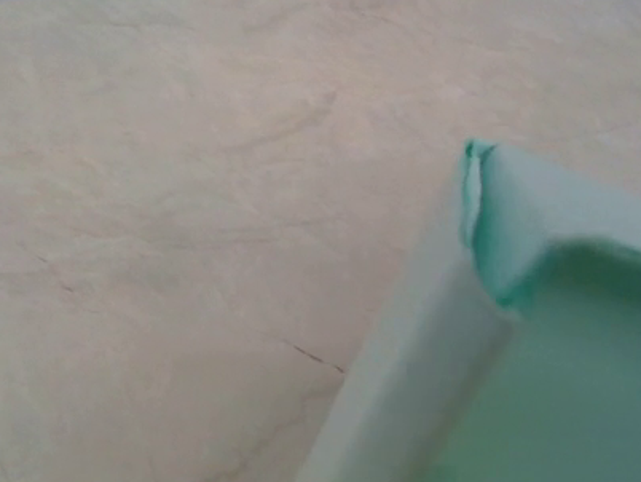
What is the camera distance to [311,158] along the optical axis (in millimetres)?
266

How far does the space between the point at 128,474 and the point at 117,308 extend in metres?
0.061

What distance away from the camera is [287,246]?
234 mm

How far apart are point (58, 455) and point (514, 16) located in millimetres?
298

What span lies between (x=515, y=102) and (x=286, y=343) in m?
0.161

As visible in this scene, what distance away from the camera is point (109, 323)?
211 millimetres

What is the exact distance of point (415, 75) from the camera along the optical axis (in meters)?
0.305

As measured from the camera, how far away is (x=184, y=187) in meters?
0.255

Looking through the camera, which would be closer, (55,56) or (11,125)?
(11,125)

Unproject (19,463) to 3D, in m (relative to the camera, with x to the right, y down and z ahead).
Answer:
(-0.090, 0.067, 0.177)

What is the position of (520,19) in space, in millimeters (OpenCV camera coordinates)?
(101, -112, 336)

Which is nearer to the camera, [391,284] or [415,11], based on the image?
[391,284]

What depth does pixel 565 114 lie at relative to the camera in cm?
28.6

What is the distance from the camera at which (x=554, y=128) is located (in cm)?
28.0

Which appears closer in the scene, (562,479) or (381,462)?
(381,462)

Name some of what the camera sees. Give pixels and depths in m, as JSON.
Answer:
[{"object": "upright wall", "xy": [383, 431], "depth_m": 0.069}]

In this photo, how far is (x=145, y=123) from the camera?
282mm

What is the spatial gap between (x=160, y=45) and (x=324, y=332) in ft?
0.631
